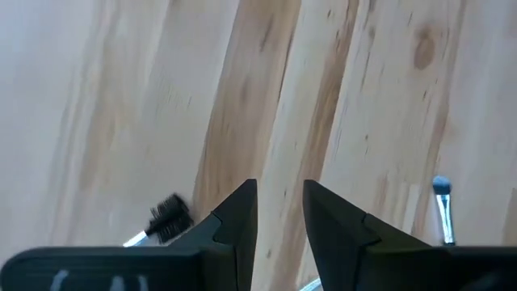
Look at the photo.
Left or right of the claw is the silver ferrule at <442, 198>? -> Easy: right.
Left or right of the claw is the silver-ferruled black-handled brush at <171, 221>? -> Easy: left.
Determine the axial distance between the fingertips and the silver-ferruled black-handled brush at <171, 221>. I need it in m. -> Roughly 0.046 m.
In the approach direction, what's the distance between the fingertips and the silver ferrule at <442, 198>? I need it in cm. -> Around 9.1 cm to go.
